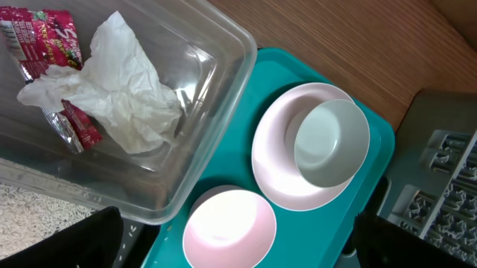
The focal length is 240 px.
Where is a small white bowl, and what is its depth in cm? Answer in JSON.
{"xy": [231, 226], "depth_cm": 33.9}
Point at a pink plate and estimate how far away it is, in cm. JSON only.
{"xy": [287, 189], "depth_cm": 36.0}
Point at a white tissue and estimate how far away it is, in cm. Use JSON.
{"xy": [115, 89], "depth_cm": 24.0}
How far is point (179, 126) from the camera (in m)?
0.300
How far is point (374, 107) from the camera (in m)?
0.397
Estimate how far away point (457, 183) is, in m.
0.329
